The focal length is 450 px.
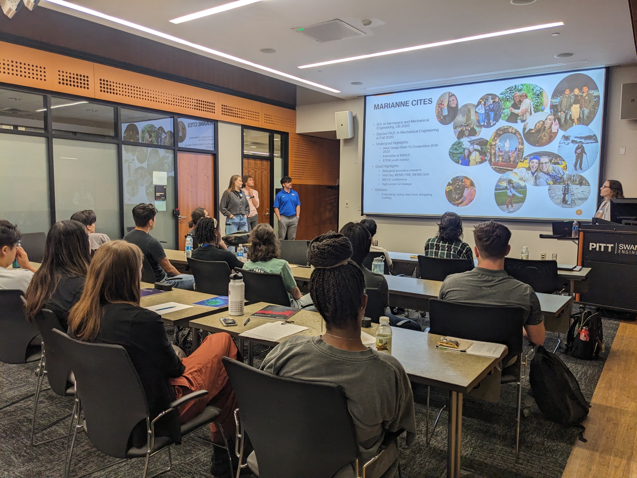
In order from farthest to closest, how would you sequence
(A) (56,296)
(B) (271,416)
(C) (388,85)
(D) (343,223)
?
1. (D) (343,223)
2. (C) (388,85)
3. (A) (56,296)
4. (B) (271,416)

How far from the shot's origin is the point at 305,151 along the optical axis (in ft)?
33.8

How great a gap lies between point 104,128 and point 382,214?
496cm

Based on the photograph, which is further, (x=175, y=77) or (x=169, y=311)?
(x=175, y=77)

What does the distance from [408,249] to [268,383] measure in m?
7.41

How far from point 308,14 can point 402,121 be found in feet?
12.4

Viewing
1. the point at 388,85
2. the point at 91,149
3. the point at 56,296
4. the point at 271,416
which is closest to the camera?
the point at 271,416

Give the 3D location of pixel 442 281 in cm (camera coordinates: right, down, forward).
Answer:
(105, 36, 377)

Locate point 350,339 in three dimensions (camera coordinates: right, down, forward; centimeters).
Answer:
(10, 30, 133)

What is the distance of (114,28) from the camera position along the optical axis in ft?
18.5

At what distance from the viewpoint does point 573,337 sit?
3.99 metres

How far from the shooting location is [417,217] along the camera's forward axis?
815 cm

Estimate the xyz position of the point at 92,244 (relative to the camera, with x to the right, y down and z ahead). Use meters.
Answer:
(-2.13, 0.06, 4.21)

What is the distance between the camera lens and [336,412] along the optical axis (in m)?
1.19

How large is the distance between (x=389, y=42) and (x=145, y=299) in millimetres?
4424

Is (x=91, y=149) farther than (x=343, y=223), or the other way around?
(x=343, y=223)

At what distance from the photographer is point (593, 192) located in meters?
6.55

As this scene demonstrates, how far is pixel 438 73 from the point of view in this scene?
22.8 feet

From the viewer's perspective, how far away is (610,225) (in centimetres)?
503

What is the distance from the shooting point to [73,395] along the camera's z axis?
2.05m

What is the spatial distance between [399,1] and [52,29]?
4.65 m

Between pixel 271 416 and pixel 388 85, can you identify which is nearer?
pixel 271 416

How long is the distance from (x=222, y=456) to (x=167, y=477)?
1.03 ft
